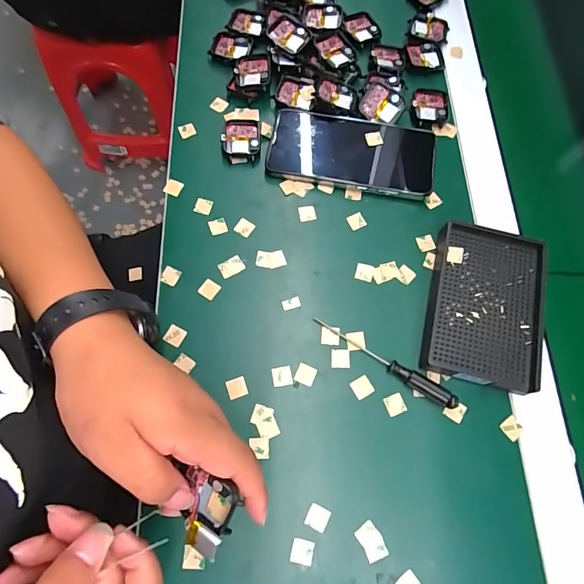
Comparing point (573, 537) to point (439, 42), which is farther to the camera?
point (439, 42)

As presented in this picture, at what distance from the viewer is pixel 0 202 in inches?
11.71

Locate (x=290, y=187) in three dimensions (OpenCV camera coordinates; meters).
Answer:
(-0.002, -0.103, 0.398)

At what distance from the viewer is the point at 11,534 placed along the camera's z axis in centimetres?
22.7

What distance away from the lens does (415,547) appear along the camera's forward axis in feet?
0.982

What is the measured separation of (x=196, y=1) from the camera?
1.520ft

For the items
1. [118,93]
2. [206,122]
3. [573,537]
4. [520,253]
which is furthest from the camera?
[118,93]

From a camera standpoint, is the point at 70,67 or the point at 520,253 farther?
the point at 70,67

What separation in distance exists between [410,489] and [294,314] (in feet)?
0.547

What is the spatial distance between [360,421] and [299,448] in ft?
0.177

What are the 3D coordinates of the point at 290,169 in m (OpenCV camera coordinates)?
(-0.001, -0.121, 0.400)

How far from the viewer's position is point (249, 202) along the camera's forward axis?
388mm

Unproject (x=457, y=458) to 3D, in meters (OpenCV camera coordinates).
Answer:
(0.132, 0.133, 0.322)

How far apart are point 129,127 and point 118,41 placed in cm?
44.9

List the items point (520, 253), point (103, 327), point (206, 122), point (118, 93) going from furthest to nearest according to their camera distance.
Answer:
1. point (118, 93)
2. point (206, 122)
3. point (520, 253)
4. point (103, 327)

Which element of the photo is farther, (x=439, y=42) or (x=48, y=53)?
(x=48, y=53)

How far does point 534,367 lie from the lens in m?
0.330

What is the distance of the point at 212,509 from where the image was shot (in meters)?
0.252

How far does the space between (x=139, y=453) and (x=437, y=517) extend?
0.228 metres

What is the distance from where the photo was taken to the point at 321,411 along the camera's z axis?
33.0 centimetres

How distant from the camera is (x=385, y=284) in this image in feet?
1.208

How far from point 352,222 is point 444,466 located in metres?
0.225

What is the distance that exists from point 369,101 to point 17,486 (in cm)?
43.0
